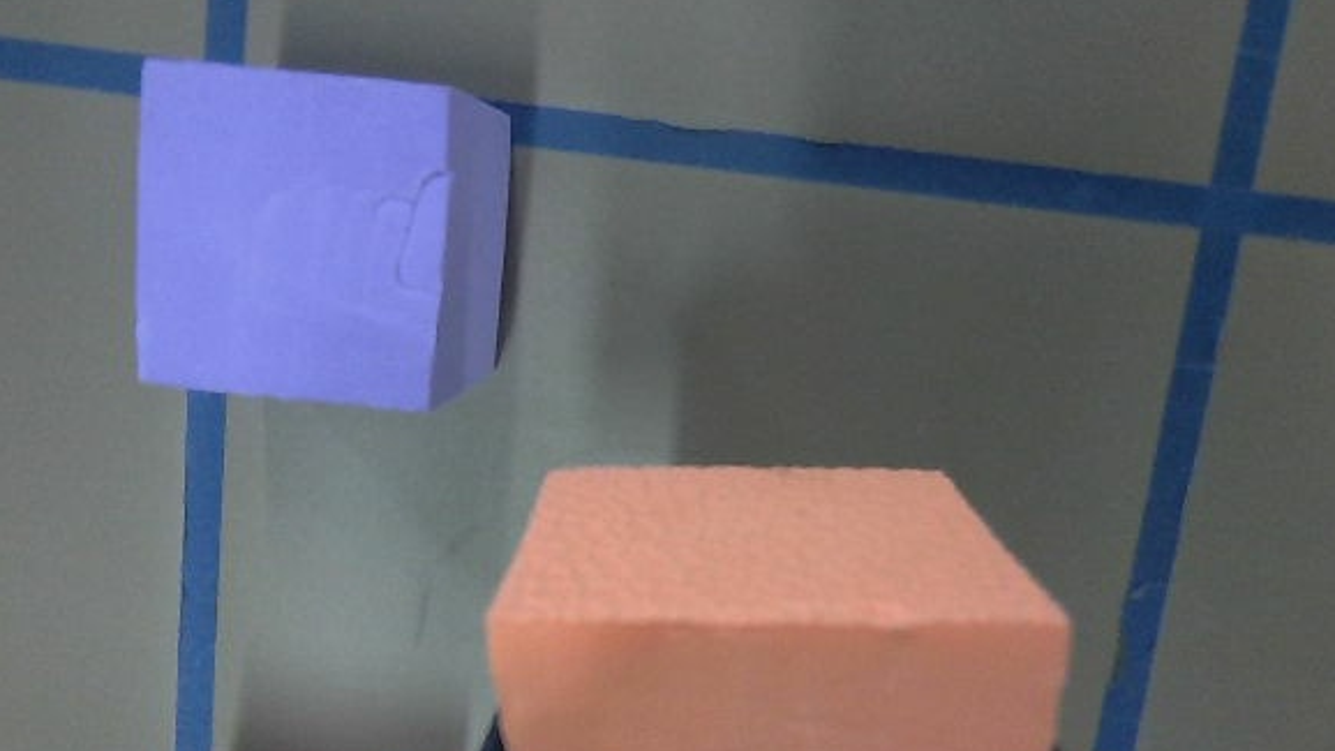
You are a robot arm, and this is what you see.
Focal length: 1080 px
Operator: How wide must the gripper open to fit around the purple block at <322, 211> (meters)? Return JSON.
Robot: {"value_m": 0.076}
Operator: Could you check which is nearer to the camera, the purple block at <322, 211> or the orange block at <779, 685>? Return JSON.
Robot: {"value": "orange block"}
